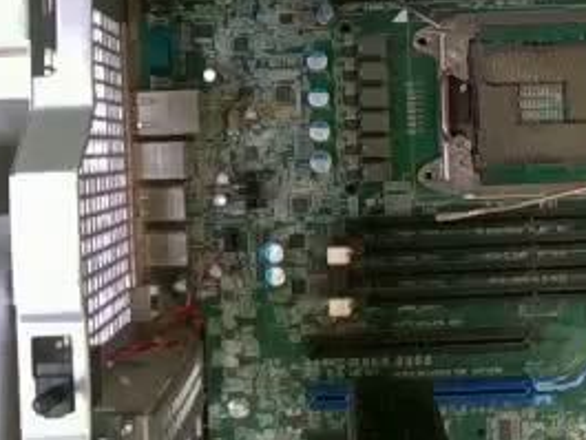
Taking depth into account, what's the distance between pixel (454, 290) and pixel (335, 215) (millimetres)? 57 mm
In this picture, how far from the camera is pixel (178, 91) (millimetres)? 329 mm
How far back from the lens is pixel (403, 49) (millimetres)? 352 mm
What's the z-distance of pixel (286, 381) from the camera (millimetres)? 367 mm
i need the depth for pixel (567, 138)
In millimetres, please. 350 mm
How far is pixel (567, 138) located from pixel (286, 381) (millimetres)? 152 mm
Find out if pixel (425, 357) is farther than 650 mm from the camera No
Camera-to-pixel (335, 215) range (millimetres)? 359 mm
